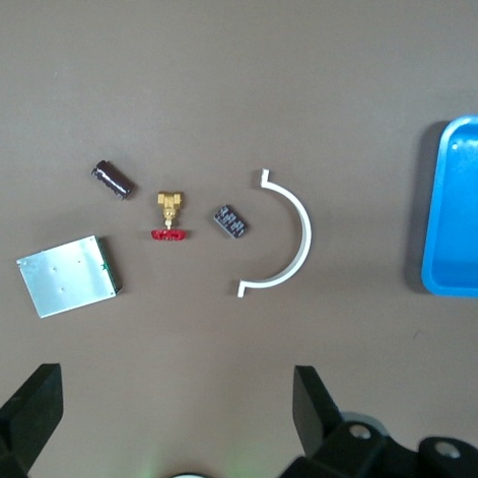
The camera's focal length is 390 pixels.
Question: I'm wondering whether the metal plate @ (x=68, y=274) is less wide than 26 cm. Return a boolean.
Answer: True

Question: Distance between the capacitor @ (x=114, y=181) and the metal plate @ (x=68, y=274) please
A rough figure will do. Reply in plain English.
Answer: Taking depth into account, the capacitor @ (x=114, y=181) and the metal plate @ (x=68, y=274) are 16 cm apart.

